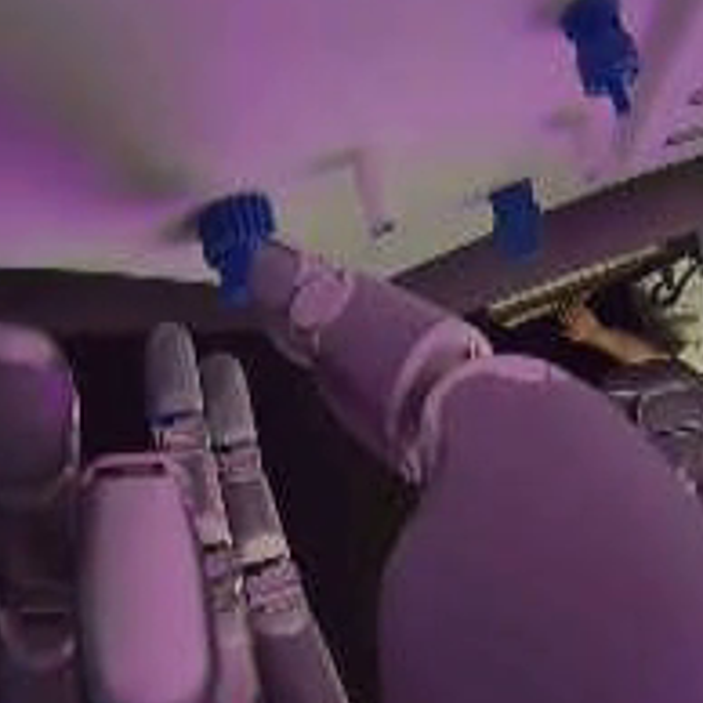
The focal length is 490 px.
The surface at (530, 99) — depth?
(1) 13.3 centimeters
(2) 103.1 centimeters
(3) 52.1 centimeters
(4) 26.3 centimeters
(1) 13.3 centimeters
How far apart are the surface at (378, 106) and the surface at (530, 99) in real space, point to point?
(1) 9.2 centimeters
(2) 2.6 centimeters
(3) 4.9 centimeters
(3) 4.9 centimeters
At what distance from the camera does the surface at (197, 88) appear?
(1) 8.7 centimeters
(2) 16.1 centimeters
(1) 8.7 centimeters
